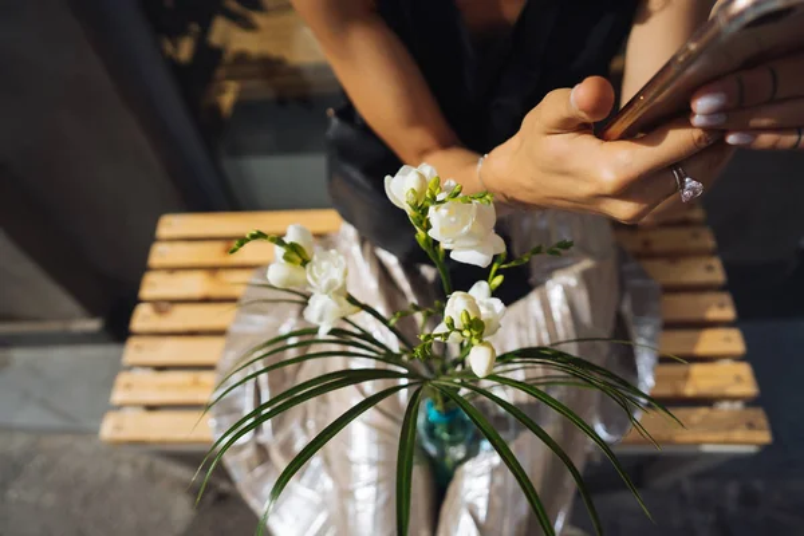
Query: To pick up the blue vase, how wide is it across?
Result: around 69 mm
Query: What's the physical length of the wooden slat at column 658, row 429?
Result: around 934 mm
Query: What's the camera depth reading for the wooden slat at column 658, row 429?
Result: around 1063 mm
